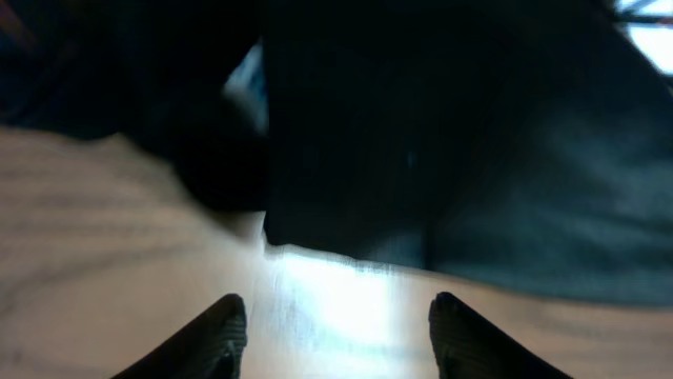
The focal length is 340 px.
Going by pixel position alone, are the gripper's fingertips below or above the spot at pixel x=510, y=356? In the 2D image, the gripper's fingertips are above the spot at pixel x=510, y=356.
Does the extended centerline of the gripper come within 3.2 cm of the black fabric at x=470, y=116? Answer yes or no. no
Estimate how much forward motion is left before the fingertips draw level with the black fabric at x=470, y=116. 0.026 m or so.
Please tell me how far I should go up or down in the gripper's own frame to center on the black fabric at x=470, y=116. It's 0.048 m up.
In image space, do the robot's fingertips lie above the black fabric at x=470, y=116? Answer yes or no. No.
